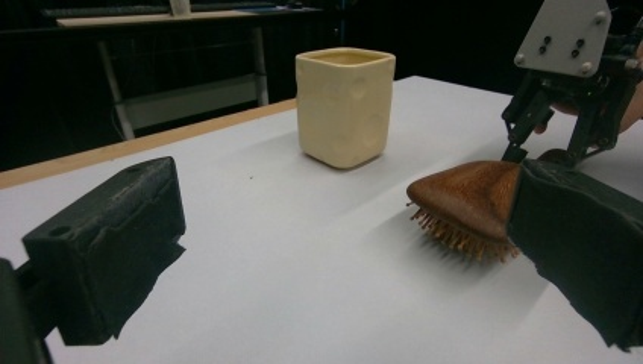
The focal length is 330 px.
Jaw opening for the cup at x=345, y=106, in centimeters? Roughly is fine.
10 cm wide.
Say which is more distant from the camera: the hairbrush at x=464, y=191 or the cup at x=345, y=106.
That's the cup.
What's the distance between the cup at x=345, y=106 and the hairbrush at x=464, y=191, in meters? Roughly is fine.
Best guess: 0.13 m.
